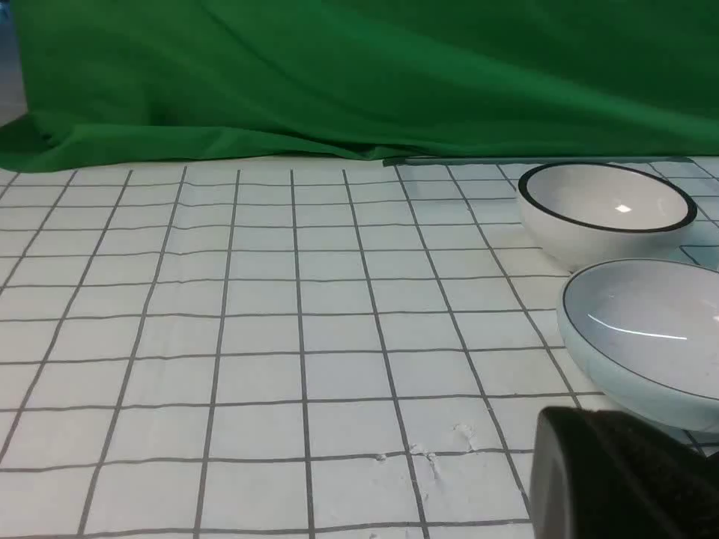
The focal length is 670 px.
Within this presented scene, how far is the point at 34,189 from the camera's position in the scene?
0.55 m

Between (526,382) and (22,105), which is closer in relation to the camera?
(526,382)

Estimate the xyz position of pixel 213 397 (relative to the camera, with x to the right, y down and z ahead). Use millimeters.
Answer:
(-76, 67, 347)

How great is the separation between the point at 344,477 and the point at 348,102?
1.309ft

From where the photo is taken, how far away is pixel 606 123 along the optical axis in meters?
0.65

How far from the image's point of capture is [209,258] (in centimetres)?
46.9

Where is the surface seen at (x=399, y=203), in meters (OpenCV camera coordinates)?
(0.033, -0.055, 0.559)

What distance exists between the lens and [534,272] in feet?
1.54

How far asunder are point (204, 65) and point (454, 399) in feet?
1.29

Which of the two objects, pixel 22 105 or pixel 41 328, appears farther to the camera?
pixel 22 105

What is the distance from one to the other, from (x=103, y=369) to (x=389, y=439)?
159mm

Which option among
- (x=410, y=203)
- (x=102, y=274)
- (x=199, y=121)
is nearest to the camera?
(x=102, y=274)

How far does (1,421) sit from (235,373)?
116mm

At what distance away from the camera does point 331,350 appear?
15.20 inches

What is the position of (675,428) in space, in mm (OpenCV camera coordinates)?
(157, 79, 342)

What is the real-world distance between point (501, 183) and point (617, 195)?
0.12 meters

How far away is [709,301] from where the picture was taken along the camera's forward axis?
1.295 feet

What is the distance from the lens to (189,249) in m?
0.48

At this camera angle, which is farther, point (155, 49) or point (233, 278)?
point (155, 49)

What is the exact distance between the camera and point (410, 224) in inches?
20.80

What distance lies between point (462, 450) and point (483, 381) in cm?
5.5

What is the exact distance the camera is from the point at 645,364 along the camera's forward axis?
1.276ft

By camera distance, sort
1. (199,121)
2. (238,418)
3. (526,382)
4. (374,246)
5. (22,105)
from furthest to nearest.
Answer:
(22,105)
(199,121)
(374,246)
(526,382)
(238,418)
